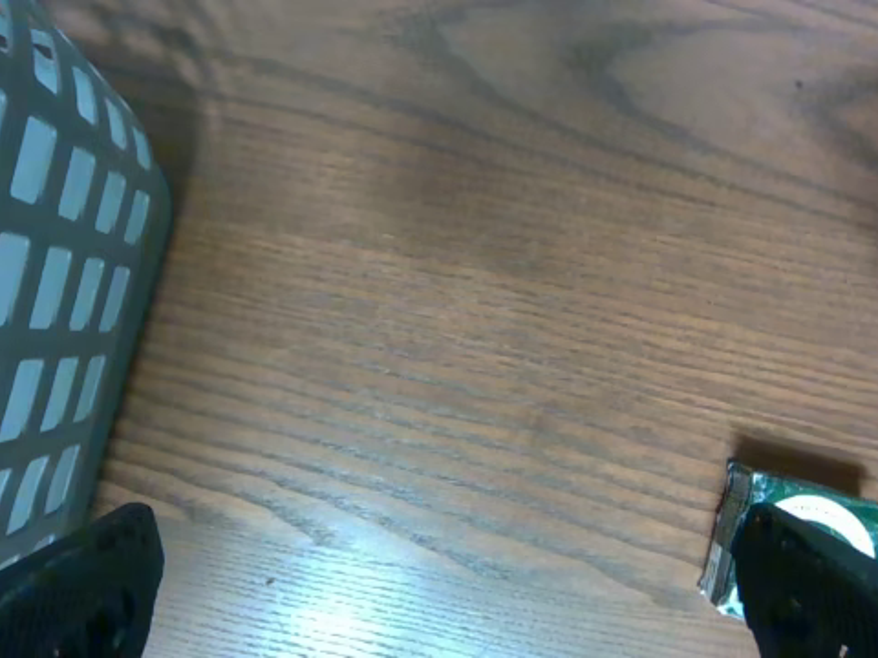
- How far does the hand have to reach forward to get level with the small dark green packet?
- ~117 mm
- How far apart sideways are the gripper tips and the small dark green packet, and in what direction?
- 176 mm right
